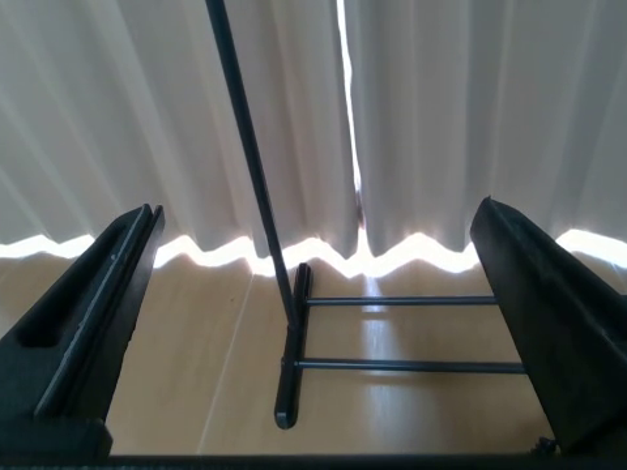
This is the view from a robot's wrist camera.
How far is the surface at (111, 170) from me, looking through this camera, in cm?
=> 111.9 centimetres from the camera.
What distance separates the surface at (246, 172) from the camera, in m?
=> Looks like 1.031 metres.
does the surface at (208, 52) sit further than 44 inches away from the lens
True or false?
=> false
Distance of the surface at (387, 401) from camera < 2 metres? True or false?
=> true
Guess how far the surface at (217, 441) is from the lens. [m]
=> Maybe 0.860 metres.
